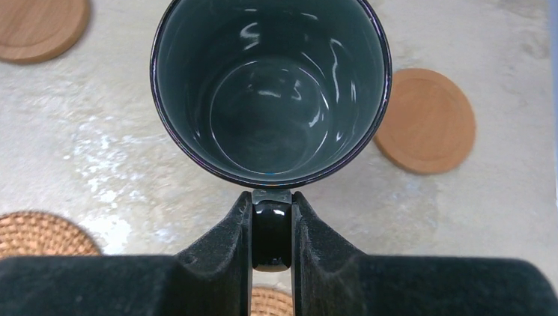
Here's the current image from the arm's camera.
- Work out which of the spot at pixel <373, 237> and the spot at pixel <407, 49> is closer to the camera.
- The spot at pixel <373, 237>
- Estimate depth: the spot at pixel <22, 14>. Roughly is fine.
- Around 24 cm
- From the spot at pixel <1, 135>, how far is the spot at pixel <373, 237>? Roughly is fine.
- Around 28 cm
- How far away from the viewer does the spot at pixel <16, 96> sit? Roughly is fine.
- Around 23 cm
